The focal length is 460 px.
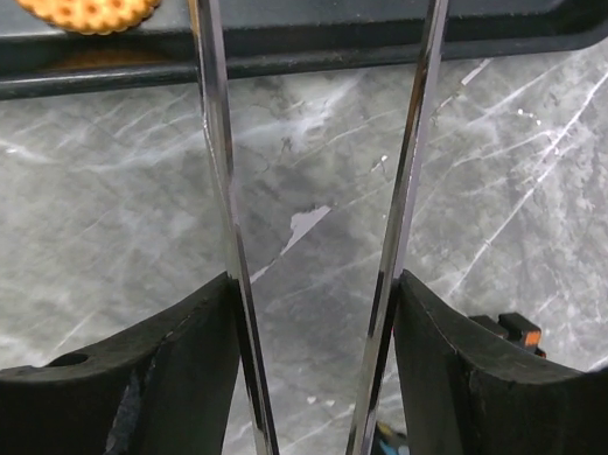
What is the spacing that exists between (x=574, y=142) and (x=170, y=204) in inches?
7.64

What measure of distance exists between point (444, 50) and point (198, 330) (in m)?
0.127

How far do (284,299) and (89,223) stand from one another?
3.22 inches

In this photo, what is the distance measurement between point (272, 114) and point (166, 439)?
12.0 centimetres

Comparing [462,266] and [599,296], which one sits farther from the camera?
[599,296]

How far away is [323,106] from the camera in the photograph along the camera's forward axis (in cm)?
17.7

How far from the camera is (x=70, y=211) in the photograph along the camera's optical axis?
163 millimetres

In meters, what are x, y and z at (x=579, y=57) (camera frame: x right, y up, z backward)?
(0.129, 0.080, -0.205)

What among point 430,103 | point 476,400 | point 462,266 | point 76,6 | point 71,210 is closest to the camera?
point 476,400

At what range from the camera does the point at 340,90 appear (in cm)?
17.7

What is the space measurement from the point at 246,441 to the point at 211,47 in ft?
0.573

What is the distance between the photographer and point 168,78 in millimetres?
140

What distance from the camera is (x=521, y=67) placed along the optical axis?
7.76 inches

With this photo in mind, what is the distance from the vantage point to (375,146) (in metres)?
0.189

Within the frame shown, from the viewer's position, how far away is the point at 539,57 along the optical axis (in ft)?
0.651

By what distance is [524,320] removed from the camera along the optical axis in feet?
0.783

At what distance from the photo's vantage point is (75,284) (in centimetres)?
17.2

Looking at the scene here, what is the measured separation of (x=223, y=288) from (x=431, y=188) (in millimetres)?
117

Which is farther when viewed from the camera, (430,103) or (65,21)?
(430,103)

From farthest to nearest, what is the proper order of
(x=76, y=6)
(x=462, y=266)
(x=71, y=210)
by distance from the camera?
1. (x=462, y=266)
2. (x=71, y=210)
3. (x=76, y=6)

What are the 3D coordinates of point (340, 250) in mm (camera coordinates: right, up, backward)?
(16, -10, -200)

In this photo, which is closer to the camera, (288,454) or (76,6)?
(76,6)

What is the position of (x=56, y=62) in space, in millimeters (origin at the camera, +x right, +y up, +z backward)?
(-73, 49, -138)
